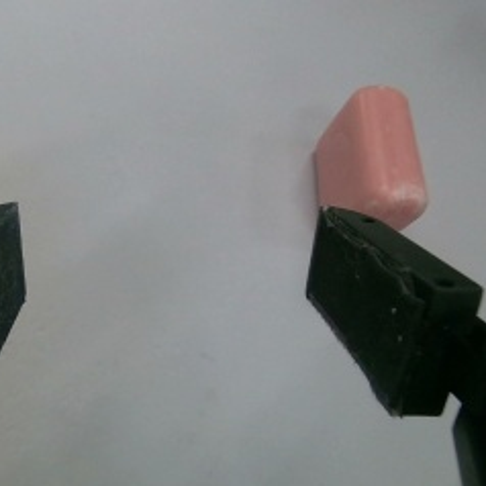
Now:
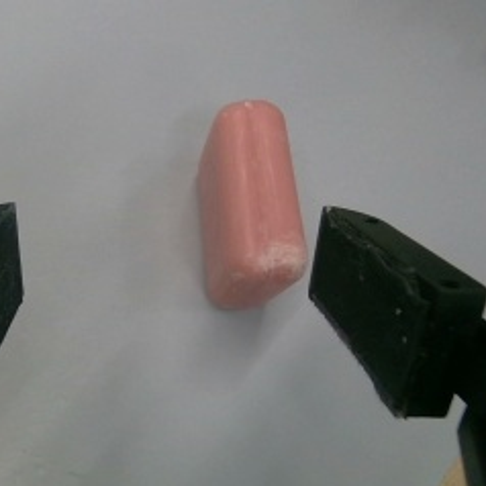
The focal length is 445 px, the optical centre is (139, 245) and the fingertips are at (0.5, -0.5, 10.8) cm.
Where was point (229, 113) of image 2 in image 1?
[364, 93]
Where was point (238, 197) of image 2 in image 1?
[373, 149]
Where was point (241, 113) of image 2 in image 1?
[376, 93]
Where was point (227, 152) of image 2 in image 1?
[362, 118]
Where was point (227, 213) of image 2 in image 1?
[362, 161]
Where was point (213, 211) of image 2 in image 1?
[340, 166]
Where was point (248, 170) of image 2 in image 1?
[382, 131]
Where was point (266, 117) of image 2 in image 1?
[396, 99]
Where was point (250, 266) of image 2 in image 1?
[384, 195]
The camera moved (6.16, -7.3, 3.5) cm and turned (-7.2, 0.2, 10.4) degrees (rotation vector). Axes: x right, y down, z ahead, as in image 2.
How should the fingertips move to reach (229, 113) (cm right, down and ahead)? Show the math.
Match in image 1: (364, 93)
Lens distortion: small
Without the rotation = (364, 93) rotated by (7.2, -0.2, -10.4) degrees = (337, -13)
Shift in y = -13 − 113 = -126 px
Pixels from centre = -13 − 245 = -258 px
Depth = (focal length × move down − pixels from centre × move ahead) / shift = (445 × (-7.3) − (-258) × 3.5) / (-126) = (-3248.5 − (-903)) / (-126) = -2345.5 / (-126) = 18.6 cm
Right of the camera = (x − centre x) × depth / focal length = (229 − 139) × 18.6 / 445 = 3.8 cm
Down from the camera = (y − centre y) × depth / focal length = (113 − 245) × 18.6 / 445 = -5.5 cm
From the fingertips = (right, down, depth) − fingertips = (3.8, -5.5, 18.6) − (0.5, -0.5, 10.8) = (3.3, -5.0, 7.8) cm
Would the fingertips close on that exact spot? no
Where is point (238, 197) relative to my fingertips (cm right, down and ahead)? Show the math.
Match in image 1: (373, 149)
Lens distortion: small
Without the rotation = (373, 149) rotated by (7.2, -0.2, -10.4) degrees = (354, 46)
Shift in y = 46 − 197 = -151 px
Pixels from centre = 46 − 245 = -199 px
Depth = (focal length × move down − pixels from centre × move ahead) / shift = (445 × (-7.3) − (-199) × 3.5) / (-151) = (-3248.5 − (-696.5)) / (-151) = -2552 / (-151) = 16.9 cm
Right of the camera = (x − centre x) × depth / focal length = (238 − 139) × 16.9 / 445 = 3.8 cm
Down from the camera = (y − centre y) × depth / focal length = (197 − 245) × 16.9 / 445 = -1.8 cm
From the fingertips = (right, down, depth) − fingertips = (3.8, -1.8, 16.9) − (0.5, -0.5, 10.8) = (3.3, -1.3, 6.1) cm
Would the fingertips close on that exact spot? no
